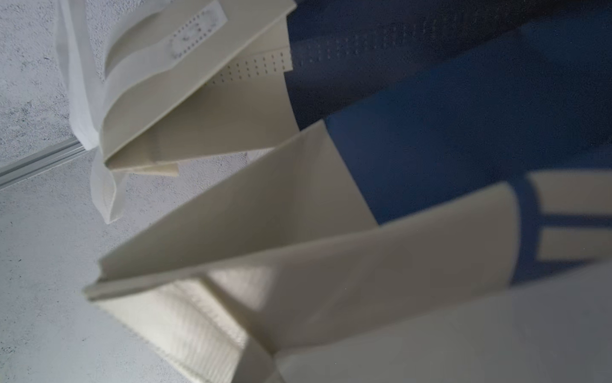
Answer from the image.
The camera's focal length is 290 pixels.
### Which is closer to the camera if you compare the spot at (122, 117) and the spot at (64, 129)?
the spot at (122, 117)

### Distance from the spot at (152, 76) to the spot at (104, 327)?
70.0 cm

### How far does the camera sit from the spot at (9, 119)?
52.9 cm

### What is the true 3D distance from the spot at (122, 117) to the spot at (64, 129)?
67.7 cm

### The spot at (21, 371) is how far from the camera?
55.8 cm

